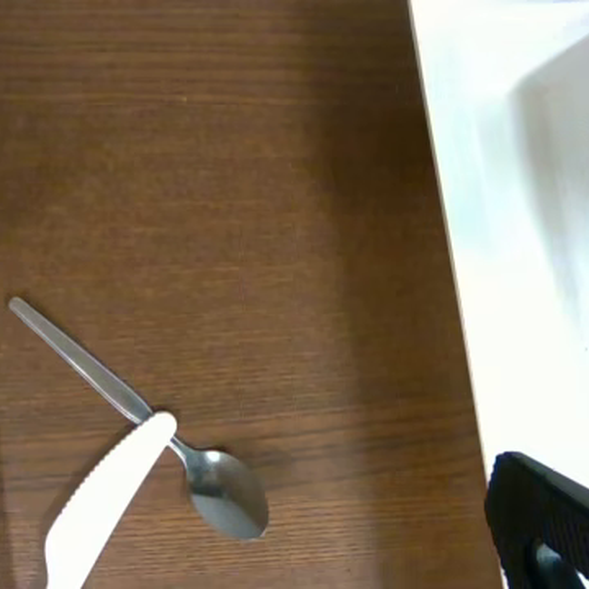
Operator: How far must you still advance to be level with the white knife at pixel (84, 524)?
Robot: Roughly 83mm.
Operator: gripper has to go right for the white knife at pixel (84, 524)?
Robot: No.
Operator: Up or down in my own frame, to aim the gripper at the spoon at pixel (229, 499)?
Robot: Down.
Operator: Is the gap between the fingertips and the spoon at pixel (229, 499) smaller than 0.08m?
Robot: No.
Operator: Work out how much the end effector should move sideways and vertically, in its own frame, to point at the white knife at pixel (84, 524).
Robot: Left by 63mm, down by 107mm.
